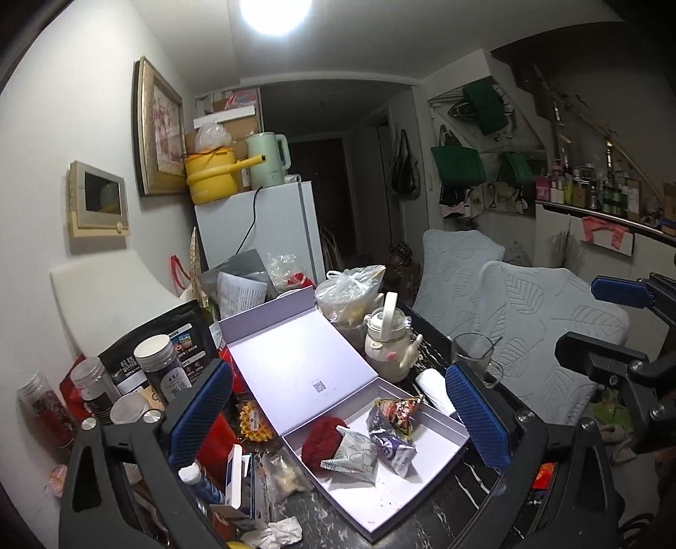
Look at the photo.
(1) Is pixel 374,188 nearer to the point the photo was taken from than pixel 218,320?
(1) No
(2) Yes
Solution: 1
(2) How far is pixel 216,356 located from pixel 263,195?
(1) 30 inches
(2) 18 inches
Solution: 1
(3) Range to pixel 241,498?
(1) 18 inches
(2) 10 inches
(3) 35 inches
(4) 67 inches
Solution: 2
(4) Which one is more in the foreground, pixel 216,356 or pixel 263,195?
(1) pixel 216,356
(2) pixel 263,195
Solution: 1
